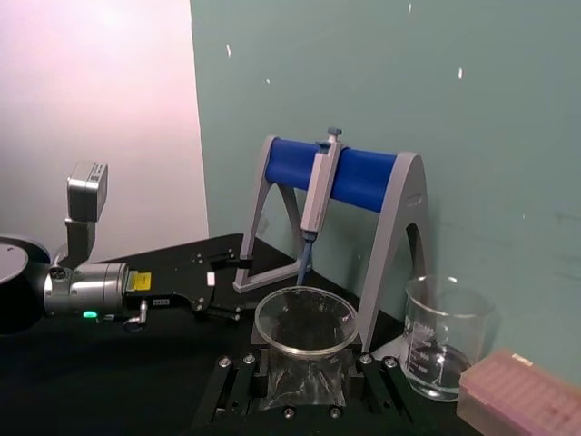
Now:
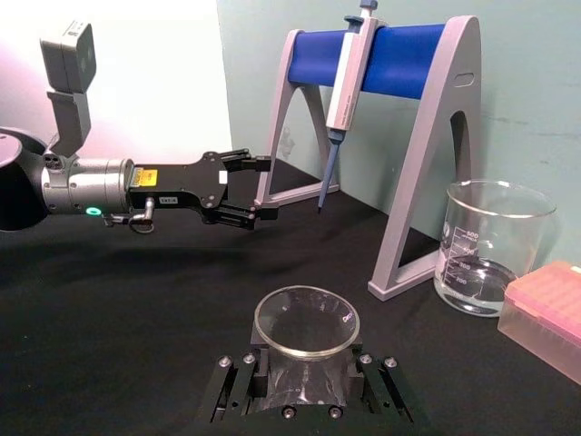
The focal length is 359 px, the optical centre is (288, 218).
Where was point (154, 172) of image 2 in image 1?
[148, 275]
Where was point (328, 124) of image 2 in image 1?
[302, 226]
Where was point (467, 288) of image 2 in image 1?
[428, 376]
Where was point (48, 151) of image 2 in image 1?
[55, 264]
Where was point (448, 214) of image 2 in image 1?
[408, 309]
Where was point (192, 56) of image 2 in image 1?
[173, 139]
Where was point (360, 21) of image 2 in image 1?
[328, 145]
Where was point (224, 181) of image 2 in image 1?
[212, 282]
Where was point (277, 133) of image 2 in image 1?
[255, 223]
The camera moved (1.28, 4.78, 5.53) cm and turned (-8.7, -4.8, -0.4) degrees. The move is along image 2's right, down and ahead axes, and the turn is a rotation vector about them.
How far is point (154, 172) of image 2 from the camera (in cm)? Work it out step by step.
Match in image 1: (148, 275)
Lens distortion: small
Corrected for the turn = (148, 275) rotated by (8.7, 4.8, 0.4) degrees = (183, 218)
Parallax in y = 218 - 172 = 46 px
Pixels from centre = 218 - 218 = 0 px
Depth = (focal length × move down - pixels from centre × move ahead) / parallax = (359 × 4.78 - 0 × 5.53) / 46 = (1716.02 - 0) / 46 = 1716.02 / 46 = 37.3 cm
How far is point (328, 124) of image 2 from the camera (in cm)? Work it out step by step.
Match in image 1: (302, 226)
Lens distortion: small
Corrected for the turn = (302, 226) rotated by (8.7, 4.8, 0.4) degrees = (333, 171)
Parallax in y = 171 - 124 = 47 px
Pixels from centre = 171 - 218 = -47 px
Depth = (focal length × move down - pixels from centre × move ahead) / parallax = (359 × 4.78 - (-47) × 5.53) / 47 = (1716.02 - (-259.91)) / 47 = 1975.93 / 47 = 42.0 cm
